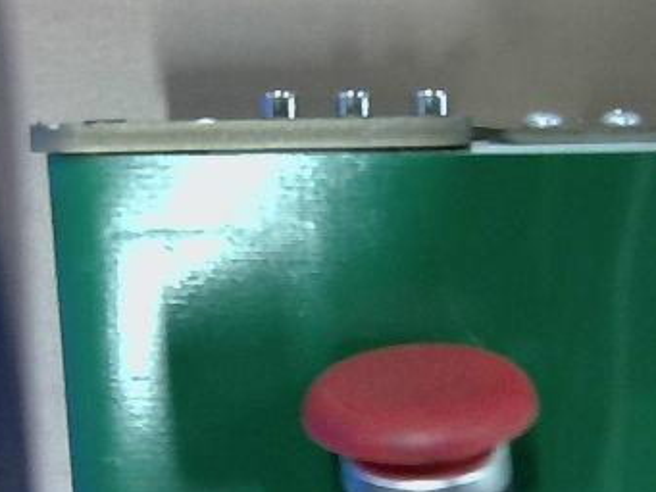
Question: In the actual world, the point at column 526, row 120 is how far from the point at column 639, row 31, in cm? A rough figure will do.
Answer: My estimate is 4 centimetres.

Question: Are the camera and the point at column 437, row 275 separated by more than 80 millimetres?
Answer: Yes.

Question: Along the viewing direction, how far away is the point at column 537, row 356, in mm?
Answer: Looks like 169 millimetres.

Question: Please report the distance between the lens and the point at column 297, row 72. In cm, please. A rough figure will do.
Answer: 23 centimetres or so.

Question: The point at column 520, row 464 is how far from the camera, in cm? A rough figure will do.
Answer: About 17 centimetres.

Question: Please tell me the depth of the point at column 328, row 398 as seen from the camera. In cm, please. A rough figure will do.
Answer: Depth: 16 centimetres.

